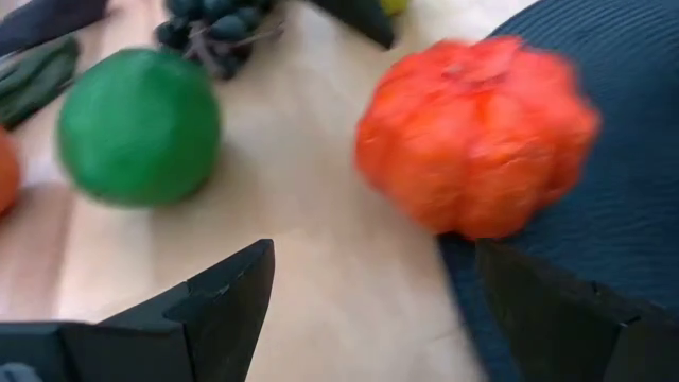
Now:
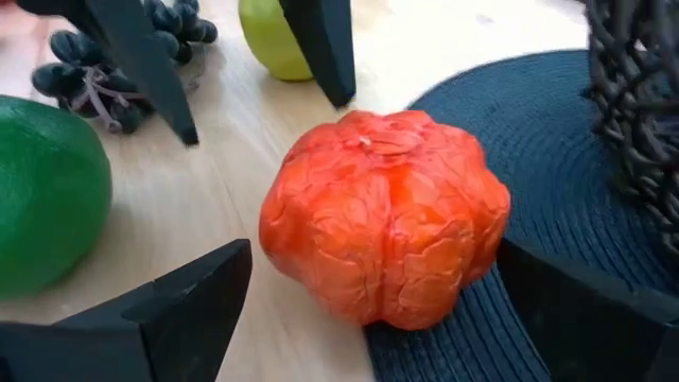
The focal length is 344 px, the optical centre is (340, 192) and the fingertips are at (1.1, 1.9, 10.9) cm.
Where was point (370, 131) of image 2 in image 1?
[457, 60]
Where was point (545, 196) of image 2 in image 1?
[636, 121]
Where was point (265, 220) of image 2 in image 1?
[361, 138]
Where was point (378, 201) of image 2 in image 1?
[461, 123]
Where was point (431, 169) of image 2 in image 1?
[514, 94]
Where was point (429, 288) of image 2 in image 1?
[502, 201]
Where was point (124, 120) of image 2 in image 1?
[227, 67]
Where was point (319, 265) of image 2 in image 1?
[406, 178]
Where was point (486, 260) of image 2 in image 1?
[564, 179]
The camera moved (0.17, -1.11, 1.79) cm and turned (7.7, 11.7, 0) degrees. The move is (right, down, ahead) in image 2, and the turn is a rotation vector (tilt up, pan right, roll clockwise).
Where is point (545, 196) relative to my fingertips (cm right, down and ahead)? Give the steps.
Match in image 1: (636, 121)
Lens distortion: small
Corrected for the turn = (636, 121) rotated by (-7.7, -11.7, 0) degrees = (527, 174)
Parallax in y = 174 − 196 = -22 px
Pixels from centre = 174 − 192 = -18 px
Depth = (focal length × move down − pixels from centre × move ahead) ÷ parallax = (344 × (-1.11) − (-18) × 1.79) ÷ (-22) = (-381.84 − (-32.22)) ÷ (-22) = -349.62 ÷ (-22) = 15.9 cm
Right of the camera = (x − centre x) × depth ÷ focal length = (545 − 340) × 15.9 ÷ 344 = 9.5 cm
Down from the camera = (y − centre y) × depth ÷ focal length = (196 − 192) × 15.9 ÷ 344 = 0.2 cm
Offset = (right, down, depth) − fingertips = (9.5, 0.2, 15.9) − (1.1, 1.9, 10.9) = (8.4, -1.7, 5.0) cm
Between the fingers? no
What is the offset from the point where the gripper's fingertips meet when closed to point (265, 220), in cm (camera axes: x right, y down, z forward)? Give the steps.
Match in image 1: (361, 138)
Lens distortion: small
Corrected for the turn = (361, 138) rotated by (-7.7, -11.7, 0) degrees = (290, 185)
Parallax in y = 185 − 220 = -35 px
Pixels from centre = 185 − 192 = -7 px
Depth = (focal length × move down − pixels from centre × move ahead) ÷ parallax = (344 × (-1.11) − (-7) × 1.79) ÷ (-35) = (-381.84 − (-12.53)) ÷ (-35) = -369.31 ÷ (-35) = 10.6 cm
Right of the camera = (x − centre x) × depth ÷ focal length = (265 − 340) × 10.6 ÷ 344 = -2.3 cm
Down from the camera = (y − centre y) × depth ÷ focal length = (220 − 192) × 10.6 ÷ 344 = 0.9 cm
Offset = (right, down, depth) − fingertips = (-2.3, 0.9, 10.6) − (1.1, 1.9, 10.9) = (-3.4, -1.0, -0.3) cm
Between the fingers? maybe
